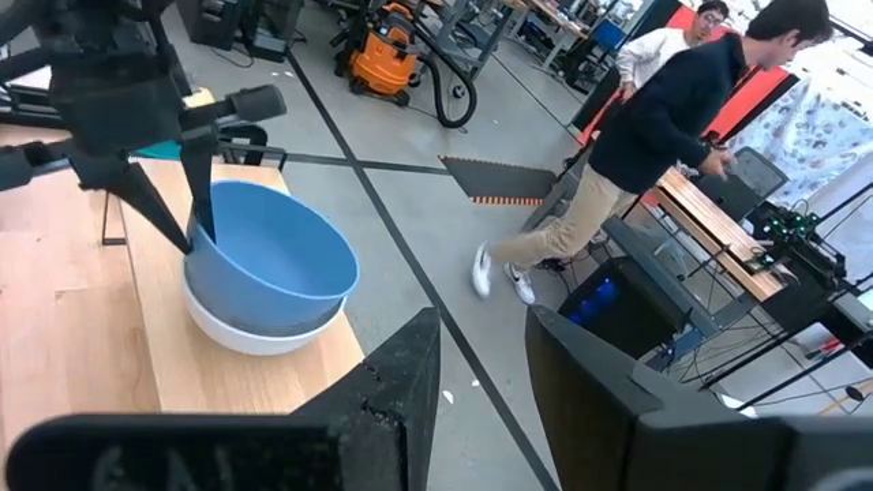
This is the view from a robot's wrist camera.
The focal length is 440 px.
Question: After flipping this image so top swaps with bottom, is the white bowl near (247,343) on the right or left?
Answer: left

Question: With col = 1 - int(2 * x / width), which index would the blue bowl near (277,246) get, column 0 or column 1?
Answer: column 1

